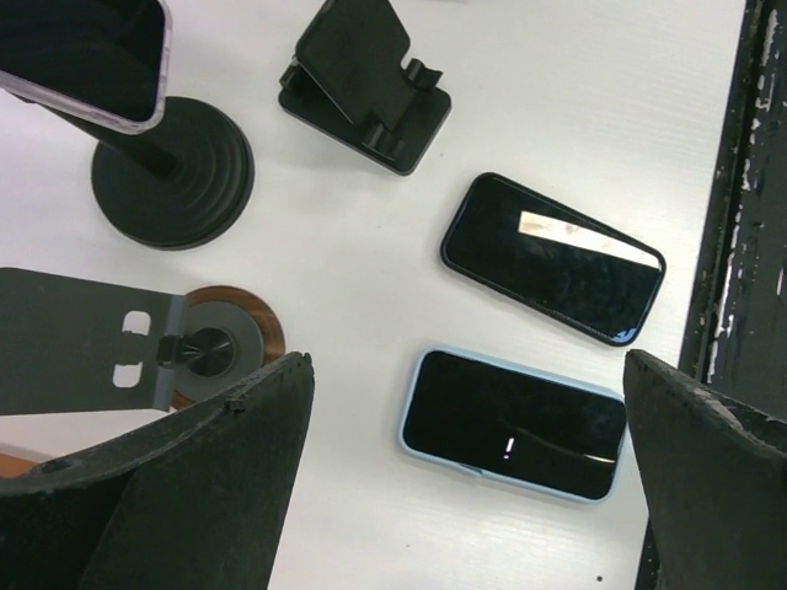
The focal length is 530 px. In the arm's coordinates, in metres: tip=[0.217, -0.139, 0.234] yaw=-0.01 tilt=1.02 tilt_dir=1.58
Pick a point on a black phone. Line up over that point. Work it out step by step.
Black phone: at (71, 52)
Spot straight below the gripper: (479, 366)
Offset right in the image: about -0.170 m
Offset up in the image: about 0.133 m
Image right, in the arm's axes = (cos(yaw), sin(yaw)) = (cos(-0.01), sin(-0.01)) = (1.000, -0.010)
Image up, in the arm's axes = (-sin(yaw), cos(yaw)) = (0.010, 1.000)
Move = offset right * image right + offset up * image up = -0.170 * (1.000, -0.010) + 0.133 * (0.010, 1.000) = (-0.169, 0.135) m
New position = tip + move = (0.217, -0.139) + (-0.169, 0.135) = (0.048, -0.004) m
Length of the move = sqrt((-0.169)^2 + 0.135^2) = 0.216 m
Lined up before the move (within 0.02 m)? 0.216 >= 0.02, so no
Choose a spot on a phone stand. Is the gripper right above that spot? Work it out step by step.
Phone stand: at (371, 101)
Spot straight below the gripper: (479, 366)
Offset right in the image: about -0.067 m
Offset up in the image: about 0.167 m
Image right, in the arm's axes = (cos(yaw), sin(yaw)) = (cos(-0.01), sin(-0.01)) = (1.000, -0.010)
Image up, in the arm's axes = (-sin(yaw), cos(yaw)) = (0.010, 1.000)
Move = offset right * image right + offset up * image up = -0.067 * (1.000, -0.010) + 0.167 * (0.010, 1.000) = (-0.065, 0.168) m
New position = tip + move = (0.217, -0.139) + (-0.065, 0.168) = (0.152, 0.029) m
Length of the move = sqrt((-0.065)^2 + 0.168^2) = 0.180 m
Lined up (within 0.02 m)? 0.180 >= 0.02, so no
